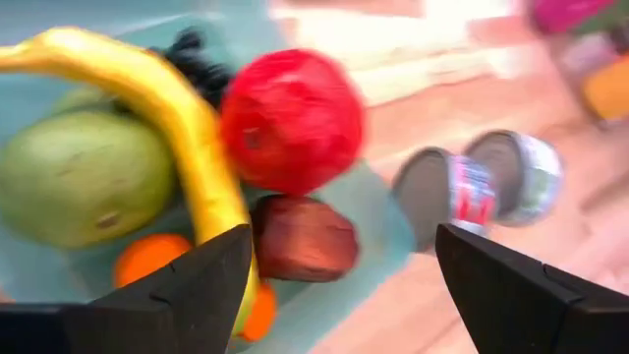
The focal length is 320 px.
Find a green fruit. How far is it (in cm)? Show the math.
Location: (84, 177)
Edges: (44, 119), (119, 236)
Apparent size = √((119 − 44)² + (236 − 119)²) = 139 px
True size ≈ 6.9 cm
Distance = focal length × true size ÷ apparent size = 320 × 6.9 ÷ 139 = 15.9 cm
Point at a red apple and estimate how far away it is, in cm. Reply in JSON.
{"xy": [291, 119], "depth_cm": 15.3}
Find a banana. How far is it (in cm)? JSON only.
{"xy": [173, 113], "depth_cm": 17.3}
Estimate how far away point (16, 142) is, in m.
0.152
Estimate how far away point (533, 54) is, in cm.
44.3
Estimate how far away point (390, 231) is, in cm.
28.9
